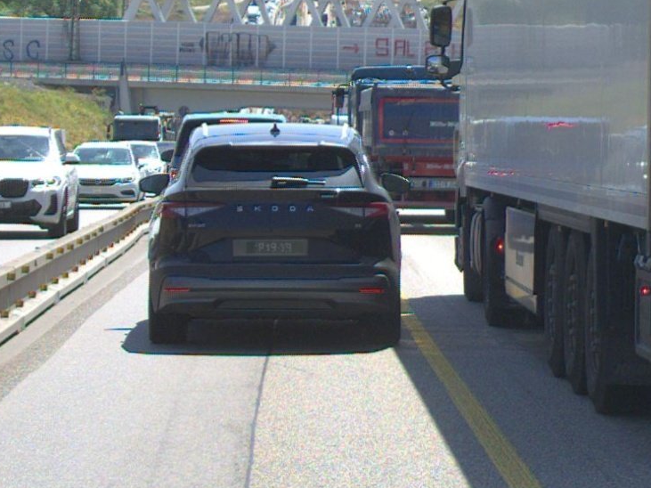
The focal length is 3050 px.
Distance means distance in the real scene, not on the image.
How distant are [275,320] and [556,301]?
6.35ft

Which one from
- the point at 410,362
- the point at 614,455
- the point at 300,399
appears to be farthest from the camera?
the point at 410,362

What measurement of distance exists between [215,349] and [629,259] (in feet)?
20.7

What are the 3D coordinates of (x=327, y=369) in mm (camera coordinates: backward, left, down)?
(-19811, -14, 808)

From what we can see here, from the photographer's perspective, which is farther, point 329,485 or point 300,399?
point 300,399

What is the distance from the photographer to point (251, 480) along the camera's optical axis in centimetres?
1342

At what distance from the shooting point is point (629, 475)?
1365 cm

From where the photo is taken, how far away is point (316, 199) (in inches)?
820

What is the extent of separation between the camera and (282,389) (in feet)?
60.1

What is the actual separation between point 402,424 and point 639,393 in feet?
4.34

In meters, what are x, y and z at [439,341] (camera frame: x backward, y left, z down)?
(-22.65, -0.85, 0.72)

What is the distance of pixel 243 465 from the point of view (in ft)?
45.8

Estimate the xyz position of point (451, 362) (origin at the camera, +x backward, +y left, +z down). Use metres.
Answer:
(-20.32, -0.84, 0.79)

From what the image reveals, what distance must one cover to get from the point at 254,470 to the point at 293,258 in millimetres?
6934

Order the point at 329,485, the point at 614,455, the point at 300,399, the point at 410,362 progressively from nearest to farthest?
1. the point at 329,485
2. the point at 614,455
3. the point at 300,399
4. the point at 410,362

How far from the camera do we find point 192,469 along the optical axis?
13952mm

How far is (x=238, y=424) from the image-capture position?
1595 centimetres

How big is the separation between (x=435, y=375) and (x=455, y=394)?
142 centimetres

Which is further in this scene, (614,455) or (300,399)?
(300,399)

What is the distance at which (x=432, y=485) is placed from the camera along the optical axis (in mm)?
13322

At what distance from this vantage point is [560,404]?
17.3 metres

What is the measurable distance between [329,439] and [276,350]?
6359 mm
